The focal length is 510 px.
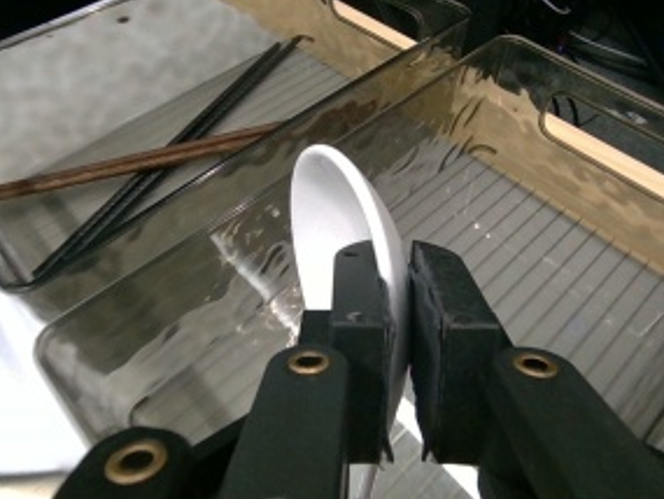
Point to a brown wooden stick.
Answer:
[129,164]

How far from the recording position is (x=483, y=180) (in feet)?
0.98

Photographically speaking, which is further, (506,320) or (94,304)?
(506,320)

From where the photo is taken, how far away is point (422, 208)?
288mm

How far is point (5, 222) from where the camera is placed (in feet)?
0.96

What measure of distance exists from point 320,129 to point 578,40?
1.63 meters

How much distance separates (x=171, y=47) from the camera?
33.0 cm

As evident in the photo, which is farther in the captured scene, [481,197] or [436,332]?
[481,197]

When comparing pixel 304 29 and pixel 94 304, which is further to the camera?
pixel 304 29

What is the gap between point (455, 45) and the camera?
0.28m

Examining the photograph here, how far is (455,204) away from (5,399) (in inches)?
9.64

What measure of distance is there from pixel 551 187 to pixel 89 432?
256 mm

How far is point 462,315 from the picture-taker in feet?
0.25

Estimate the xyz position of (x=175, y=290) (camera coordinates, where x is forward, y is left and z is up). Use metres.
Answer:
(0.206, 0.063, -0.017)

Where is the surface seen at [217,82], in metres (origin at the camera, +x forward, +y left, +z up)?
(0.361, 0.081, 0.119)

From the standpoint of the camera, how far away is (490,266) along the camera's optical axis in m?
0.26

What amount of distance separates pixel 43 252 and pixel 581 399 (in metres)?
0.29

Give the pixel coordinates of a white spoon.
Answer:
(345, 227)

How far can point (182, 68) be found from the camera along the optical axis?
1.132ft
